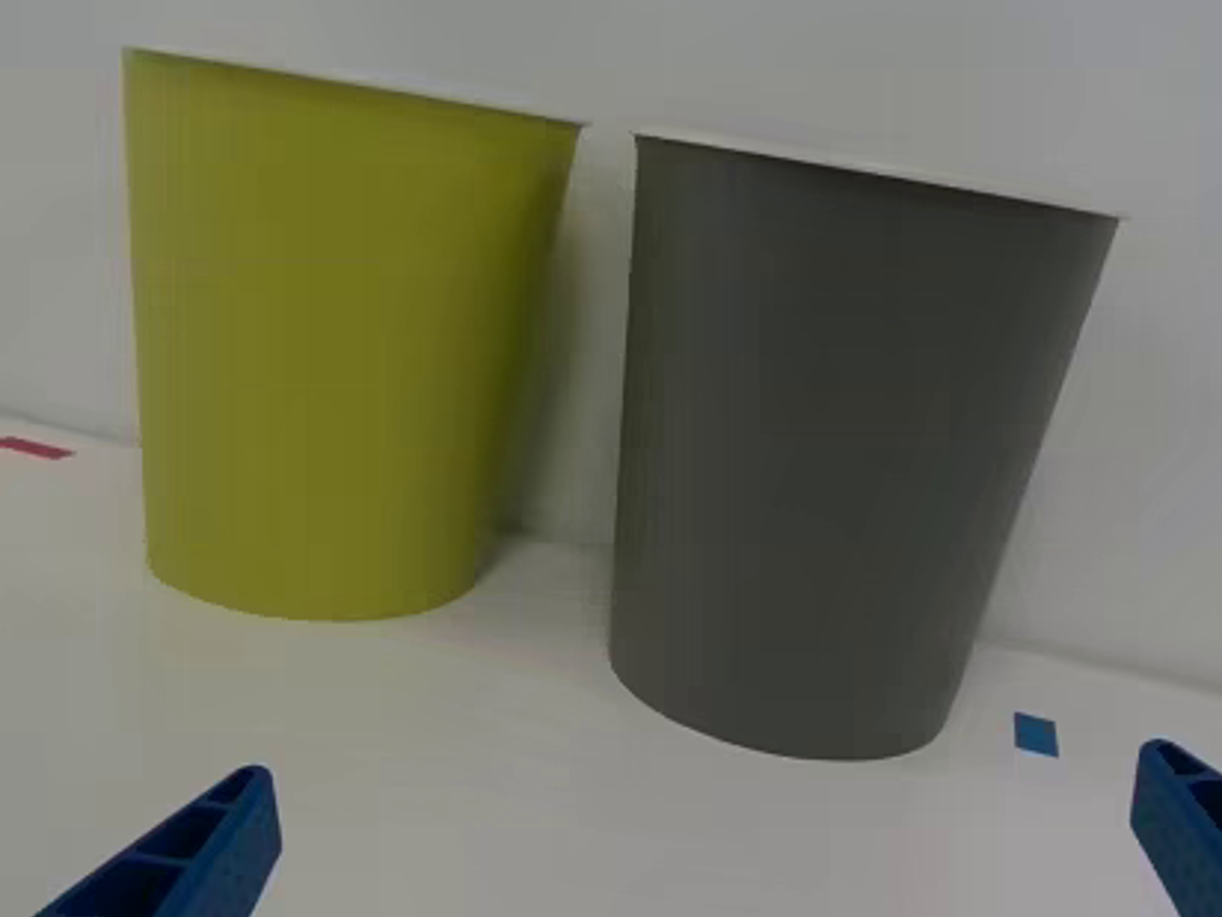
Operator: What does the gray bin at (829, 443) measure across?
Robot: To fit around the gray bin at (829, 443), the fingers should spread 16.0 cm.
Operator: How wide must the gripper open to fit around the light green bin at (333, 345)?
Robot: The light green bin at (333, 345) is approximately 16.4 cm in width.
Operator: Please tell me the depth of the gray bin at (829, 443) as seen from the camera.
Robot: The estimated depth of the gray bin at (829, 443) from the camera is 42.2 cm.
